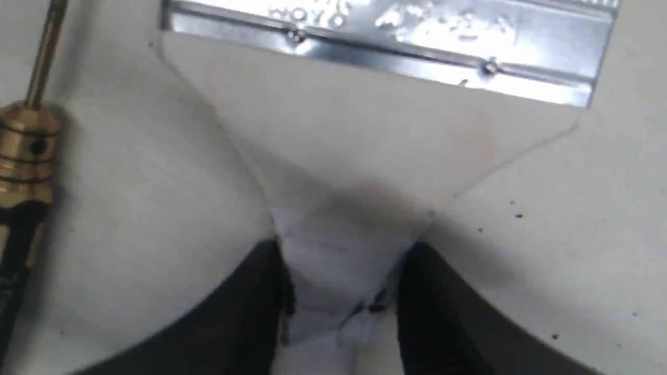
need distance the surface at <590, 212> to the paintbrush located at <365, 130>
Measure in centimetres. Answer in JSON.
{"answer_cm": 5.7}
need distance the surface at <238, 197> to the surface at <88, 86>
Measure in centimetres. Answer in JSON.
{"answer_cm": 3.9}
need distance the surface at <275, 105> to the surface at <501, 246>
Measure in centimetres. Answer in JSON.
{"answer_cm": 6.3}
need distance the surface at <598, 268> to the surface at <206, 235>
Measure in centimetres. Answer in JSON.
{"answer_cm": 9.5}
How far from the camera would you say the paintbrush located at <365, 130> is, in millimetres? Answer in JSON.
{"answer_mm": 101}
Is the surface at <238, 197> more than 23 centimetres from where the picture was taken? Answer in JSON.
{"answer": false}
